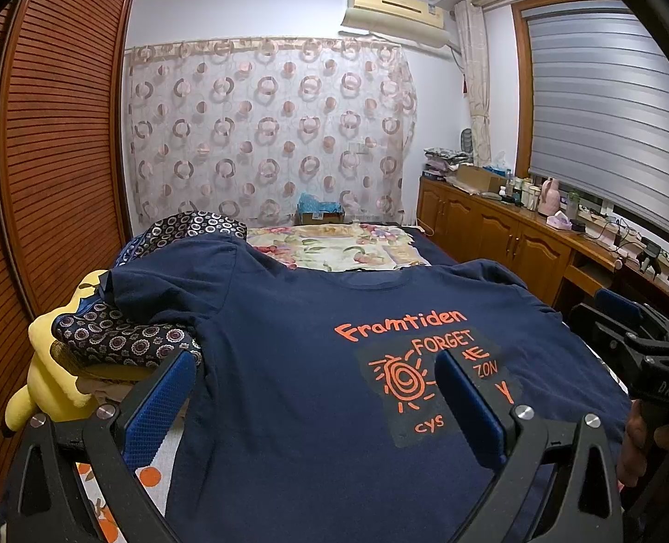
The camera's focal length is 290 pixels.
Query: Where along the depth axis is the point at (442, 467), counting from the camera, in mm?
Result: 190 millimetres from the camera.
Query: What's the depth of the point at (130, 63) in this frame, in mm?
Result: The camera is 1267 millimetres from the point at (130, 63).
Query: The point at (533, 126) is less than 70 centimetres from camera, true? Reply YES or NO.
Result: NO
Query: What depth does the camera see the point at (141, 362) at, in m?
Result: 0.190 metres.
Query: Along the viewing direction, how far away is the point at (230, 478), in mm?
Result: Roughly 171 millimetres from the viewpoint.
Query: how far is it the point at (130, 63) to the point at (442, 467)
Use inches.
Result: It comes to 100.3 inches.
